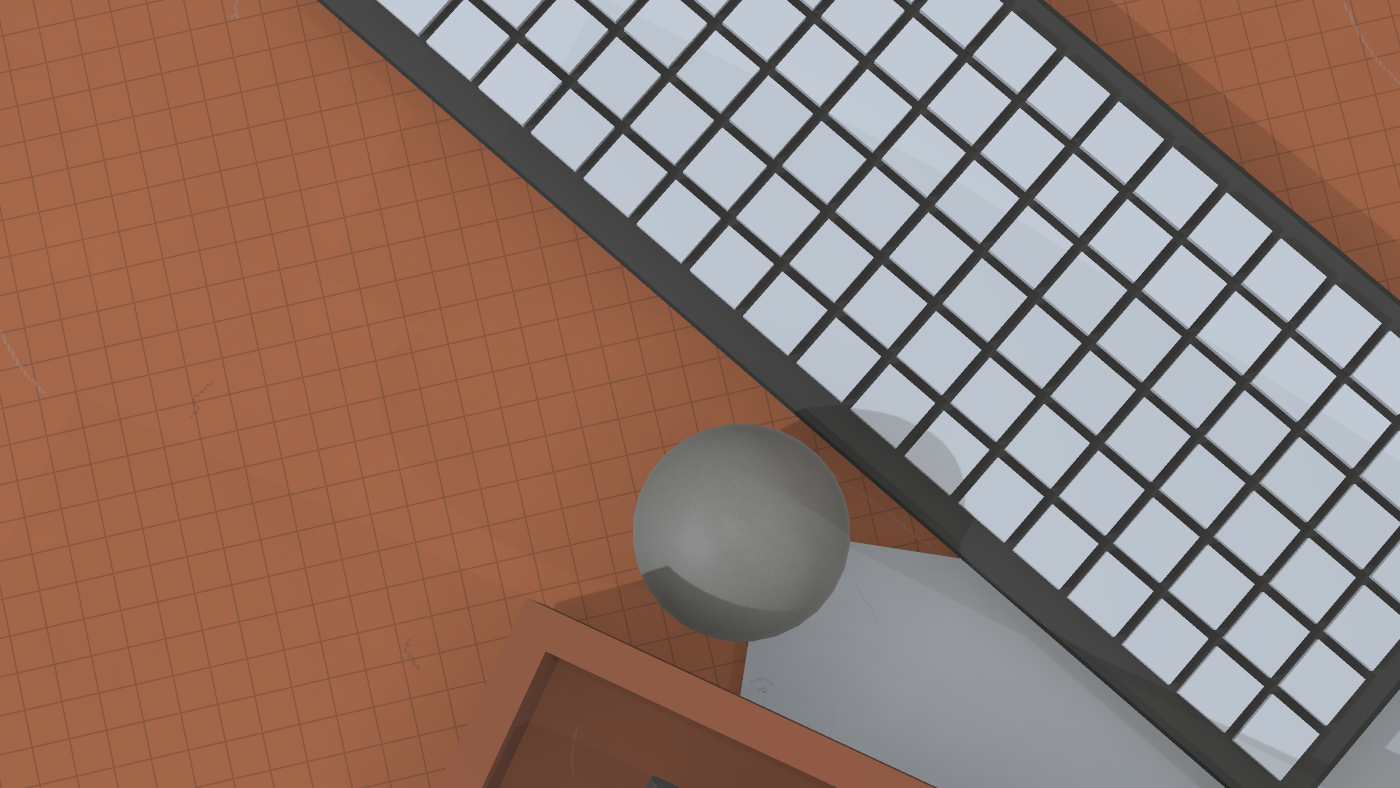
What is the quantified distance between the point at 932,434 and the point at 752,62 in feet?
0.367

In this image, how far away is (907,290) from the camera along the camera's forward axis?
0.658 m

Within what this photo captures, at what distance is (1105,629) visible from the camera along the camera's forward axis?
64.9cm

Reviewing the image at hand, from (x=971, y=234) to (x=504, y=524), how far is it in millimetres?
149

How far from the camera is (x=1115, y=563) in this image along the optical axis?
25.59 inches

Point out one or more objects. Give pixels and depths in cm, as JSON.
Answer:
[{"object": "ball", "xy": [741, 532], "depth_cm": 61.1}]

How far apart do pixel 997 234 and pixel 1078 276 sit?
2.5 cm

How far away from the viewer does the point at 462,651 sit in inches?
26.24

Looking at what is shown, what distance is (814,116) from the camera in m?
0.666

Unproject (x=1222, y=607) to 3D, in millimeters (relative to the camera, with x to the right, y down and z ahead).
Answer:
(138, 56, 649)

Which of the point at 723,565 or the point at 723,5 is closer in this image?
the point at 723,565

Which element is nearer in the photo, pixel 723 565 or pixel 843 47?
pixel 723 565

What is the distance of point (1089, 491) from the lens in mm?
652

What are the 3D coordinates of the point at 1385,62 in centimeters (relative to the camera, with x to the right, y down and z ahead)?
(19.1, -9.2, 68.4)

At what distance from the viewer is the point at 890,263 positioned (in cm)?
66.2

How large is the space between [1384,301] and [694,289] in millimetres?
186

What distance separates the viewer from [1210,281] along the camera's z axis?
65.8cm
